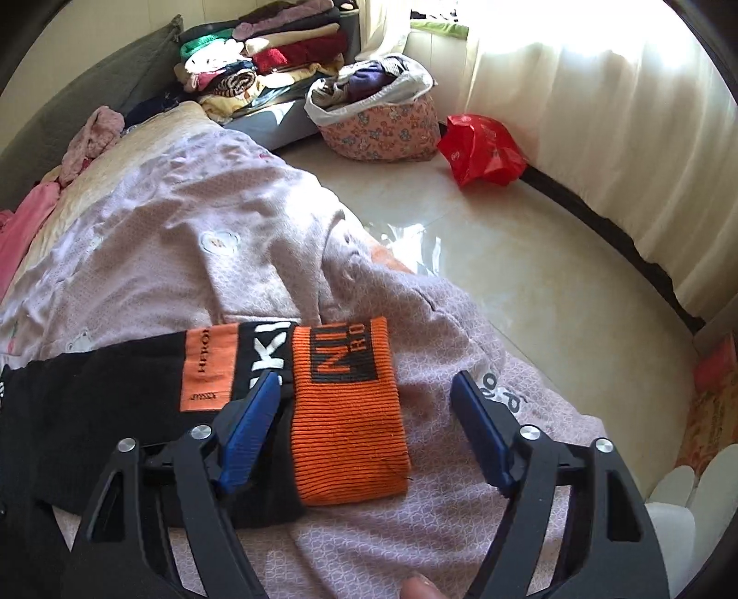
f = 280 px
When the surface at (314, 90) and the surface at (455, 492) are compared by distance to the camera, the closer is the surface at (455, 492).
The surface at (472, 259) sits 856 millimetres from the camera.
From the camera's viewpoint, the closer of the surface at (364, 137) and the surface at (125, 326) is the surface at (125, 326).
